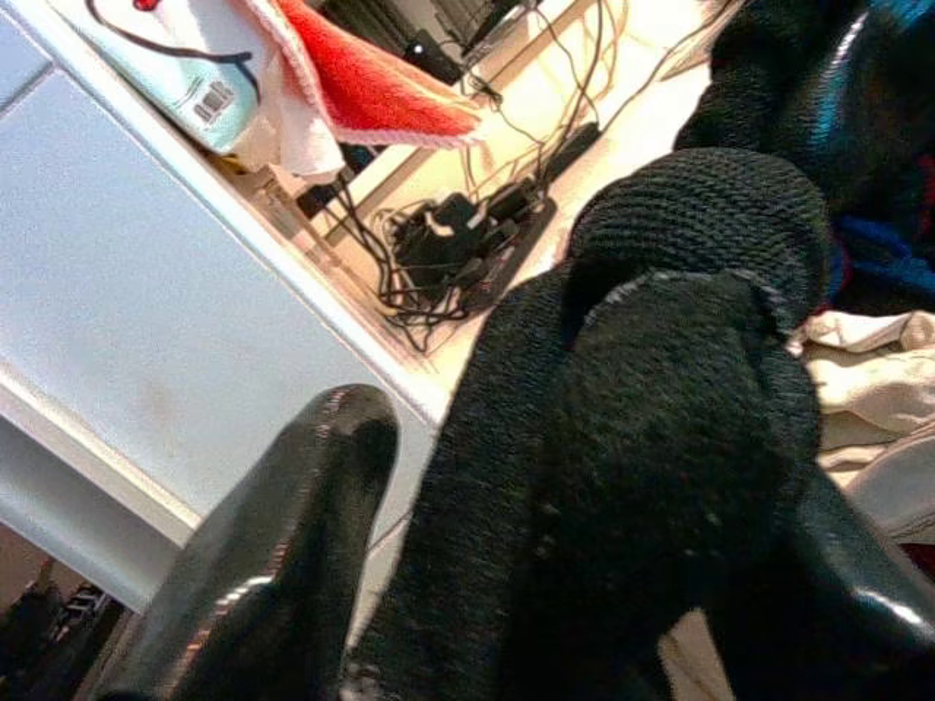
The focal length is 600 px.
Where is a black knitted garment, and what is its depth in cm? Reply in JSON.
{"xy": [624, 449], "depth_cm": 5.4}
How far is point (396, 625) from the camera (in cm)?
6.7
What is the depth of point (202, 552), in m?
0.06
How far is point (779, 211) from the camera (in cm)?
6.7
